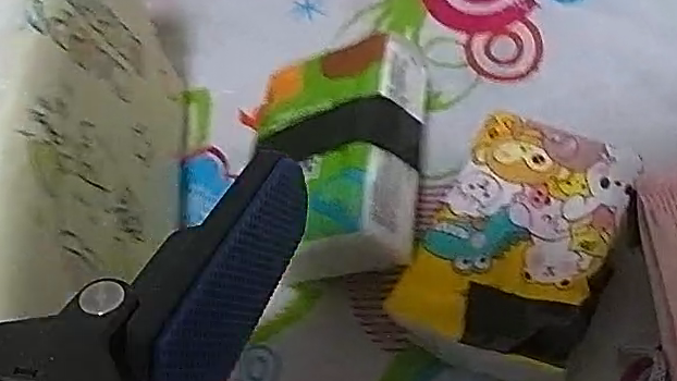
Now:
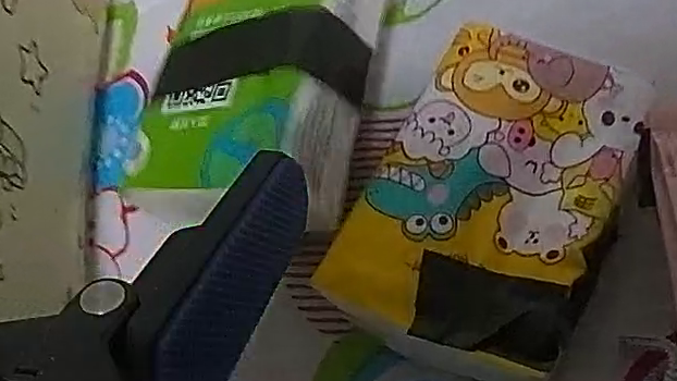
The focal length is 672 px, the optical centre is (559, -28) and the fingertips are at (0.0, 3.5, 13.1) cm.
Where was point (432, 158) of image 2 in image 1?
[472, 214]
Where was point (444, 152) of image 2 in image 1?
[481, 210]
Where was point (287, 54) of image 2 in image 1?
[357, 133]
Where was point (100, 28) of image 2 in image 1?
[181, 111]
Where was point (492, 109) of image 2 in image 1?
[516, 177]
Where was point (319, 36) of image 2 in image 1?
[380, 118]
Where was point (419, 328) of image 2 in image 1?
[467, 338]
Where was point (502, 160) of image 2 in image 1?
[525, 214]
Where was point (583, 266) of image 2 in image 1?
[588, 291]
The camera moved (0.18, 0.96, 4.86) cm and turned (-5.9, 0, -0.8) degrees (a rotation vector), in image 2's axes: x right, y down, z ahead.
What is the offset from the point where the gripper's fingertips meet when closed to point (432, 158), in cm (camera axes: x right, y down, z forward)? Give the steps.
Match in image 1: (472, 214)
Lens distortion: small
Corrected for the turn = (472, 214) rotated by (5.9, 0, 0.8) degrees = (472, 137)
Disparity in x = 472 - 432 = 40 px
Pixels from centre = 472 - 559 = -87 px
Depth = (focal length * move right - pixels from centre * move ahead) / disparity = (672 * 0.18 - (-87) * 4.86) / 40 = (120.96 - (-422.82)) / 40 = 543.78 / 40 = 13.6 cm
Right of the camera: about -2.7 cm
Down from the camera: about 3.9 cm
Offset = (right, down, depth) - fingertips = (-2.7, 3.9, 13.6) - (0.0, 3.5, 13.1) = (-2.7, 0.4, 0.5) cm
Is that point where the fingertips would close? maybe
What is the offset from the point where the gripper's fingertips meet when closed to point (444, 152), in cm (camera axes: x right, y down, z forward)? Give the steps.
Match in image 1: (481, 210)
Lens distortion: small
Corrected for the turn = (481, 210) rotated by (5.9, 0, 0.8) degrees = (481, 134)
Disparity in x = 481 - 444 = 37 px
Pixels from centre = 481 - 559 = -78 px
Depth = (focal length * move right - pixels from centre * move ahead) / disparity = (672 * 0.18 - (-78) * 4.86) / 37 = (120.96 - (-379.08)) / 37 = 500.04 / 37 = 13.5 cm
Right of the camera = (x - centre x) * depth / focal length = (444 - 559) * 13.5 / 672 = -2.3 cm
Down from the camera = (y - centre y) * depth / focal length = (152 - (-28)) * 13.5 / 672 = 3.6 cm
Offset = (right, down, depth) - fingertips = (-2.3, 3.6, 13.5) - (0.0, 3.5, 13.1) = (-2.3, 0.1, 0.4) cm
Is that point where the fingertips would close? maybe
